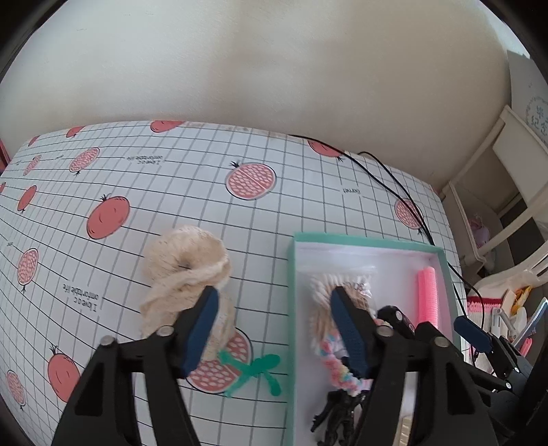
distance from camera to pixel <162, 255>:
6.3 inches
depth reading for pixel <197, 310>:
3.4 inches
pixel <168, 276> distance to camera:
5.8 inches
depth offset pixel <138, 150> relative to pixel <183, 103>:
-2.9 inches
